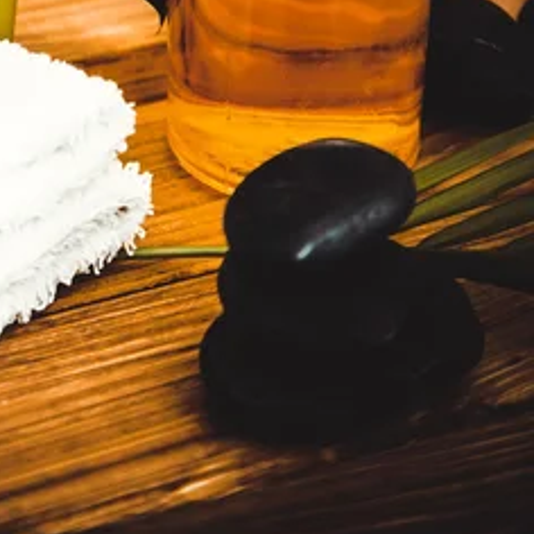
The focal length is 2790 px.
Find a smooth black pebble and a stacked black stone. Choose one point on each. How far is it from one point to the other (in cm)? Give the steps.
Smooth black pebble: pixel (340, 381), depth ≈ 54.0 cm
Stacked black stone: pixel (329, 302), depth ≈ 53.3 cm
Gap across the image ≈ 1.7 cm
Depth gap = 54.0 − 53.3 = 0.7 cm
Total distance = √(gap across the image² + depth gap²) = √(1.7² + 0.7²) = 1.8 cm
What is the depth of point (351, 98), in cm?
60.3
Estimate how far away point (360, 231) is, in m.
0.53
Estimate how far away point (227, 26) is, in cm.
60.3
